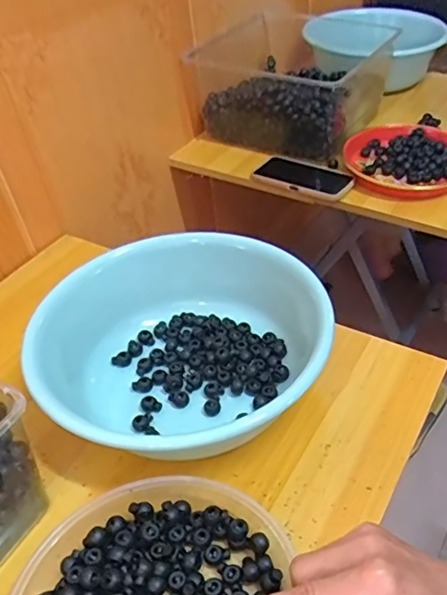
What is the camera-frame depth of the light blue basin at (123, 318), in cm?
55.4
